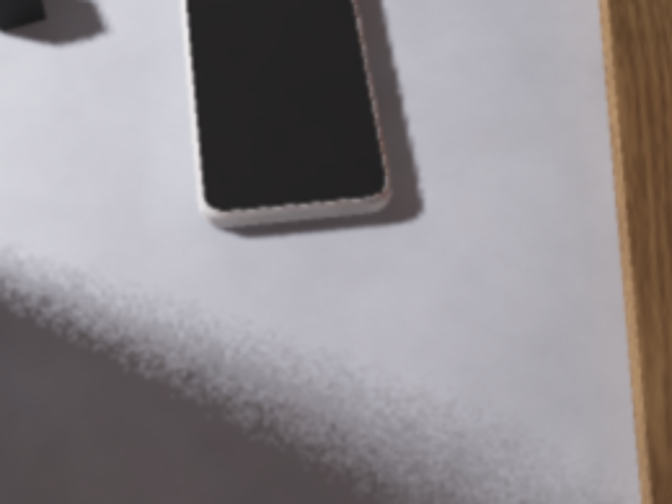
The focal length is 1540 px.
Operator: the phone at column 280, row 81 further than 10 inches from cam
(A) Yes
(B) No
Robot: (A) Yes
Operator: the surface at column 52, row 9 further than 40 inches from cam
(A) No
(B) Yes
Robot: (A) No
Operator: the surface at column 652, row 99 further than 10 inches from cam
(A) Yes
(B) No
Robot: (A) Yes
